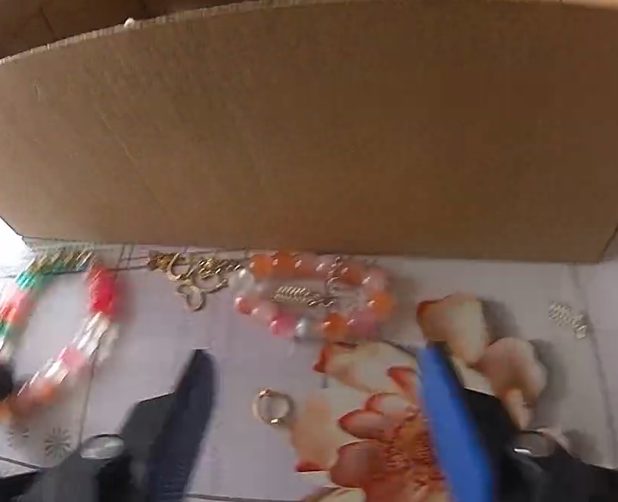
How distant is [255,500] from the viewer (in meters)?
0.142

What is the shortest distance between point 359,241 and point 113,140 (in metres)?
0.099

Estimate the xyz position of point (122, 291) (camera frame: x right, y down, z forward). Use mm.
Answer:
(-86, 19, 202)

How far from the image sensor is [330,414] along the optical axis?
0.155m

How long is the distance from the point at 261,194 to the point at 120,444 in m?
0.105

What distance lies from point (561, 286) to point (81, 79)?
0.186 meters

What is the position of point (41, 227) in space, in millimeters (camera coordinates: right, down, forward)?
(-144, -12, 220)

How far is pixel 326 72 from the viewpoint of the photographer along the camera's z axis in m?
0.112

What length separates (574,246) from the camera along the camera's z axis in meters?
0.155

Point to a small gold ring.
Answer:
[272, 408]

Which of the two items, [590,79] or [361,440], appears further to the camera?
[361,440]

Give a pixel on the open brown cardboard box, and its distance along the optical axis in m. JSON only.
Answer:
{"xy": [305, 122], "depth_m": 0.129}

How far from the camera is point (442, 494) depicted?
0.131 m

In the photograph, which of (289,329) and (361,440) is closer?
(361,440)

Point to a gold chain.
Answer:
[199,274]

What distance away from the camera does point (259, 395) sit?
0.163 metres

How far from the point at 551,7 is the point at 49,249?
250 mm

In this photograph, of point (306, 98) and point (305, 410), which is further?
point (305, 410)

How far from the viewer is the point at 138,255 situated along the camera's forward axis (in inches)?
8.35

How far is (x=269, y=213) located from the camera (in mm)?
171
